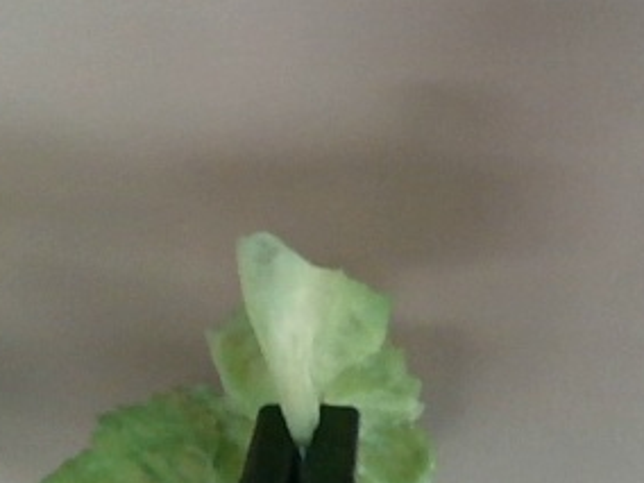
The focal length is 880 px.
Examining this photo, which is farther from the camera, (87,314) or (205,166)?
(87,314)

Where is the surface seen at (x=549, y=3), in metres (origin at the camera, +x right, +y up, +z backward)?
(0.059, 0.062, -0.219)

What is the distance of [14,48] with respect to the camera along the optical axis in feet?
0.790

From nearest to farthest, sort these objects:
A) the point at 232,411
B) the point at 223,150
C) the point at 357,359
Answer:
the point at 357,359, the point at 232,411, the point at 223,150

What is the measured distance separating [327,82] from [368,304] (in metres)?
0.083

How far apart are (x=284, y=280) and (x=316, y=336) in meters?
0.013

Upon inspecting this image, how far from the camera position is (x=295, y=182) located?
0.254 meters

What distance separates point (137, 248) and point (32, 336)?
5.2 centimetres

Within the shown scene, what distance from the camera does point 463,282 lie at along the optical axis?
265mm

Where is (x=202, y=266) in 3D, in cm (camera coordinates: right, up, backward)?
(-3.6, -0.7, -27.2)

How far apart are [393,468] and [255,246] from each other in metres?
0.052

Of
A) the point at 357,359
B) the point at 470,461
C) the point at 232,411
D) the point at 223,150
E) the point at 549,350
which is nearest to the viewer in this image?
the point at 357,359

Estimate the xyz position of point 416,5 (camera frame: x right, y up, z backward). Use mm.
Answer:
(25, 62, -223)

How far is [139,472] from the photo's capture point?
18.9 cm

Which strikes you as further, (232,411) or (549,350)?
(549,350)

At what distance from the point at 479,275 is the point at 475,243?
1.1 centimetres

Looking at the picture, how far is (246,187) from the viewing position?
10.07 inches

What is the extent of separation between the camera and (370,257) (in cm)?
26.3

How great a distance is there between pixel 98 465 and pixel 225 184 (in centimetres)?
9.2

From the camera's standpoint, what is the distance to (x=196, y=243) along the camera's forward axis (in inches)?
10.56

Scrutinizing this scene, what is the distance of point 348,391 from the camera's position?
171 mm

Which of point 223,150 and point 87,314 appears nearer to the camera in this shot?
point 223,150

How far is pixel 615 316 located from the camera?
0.876ft
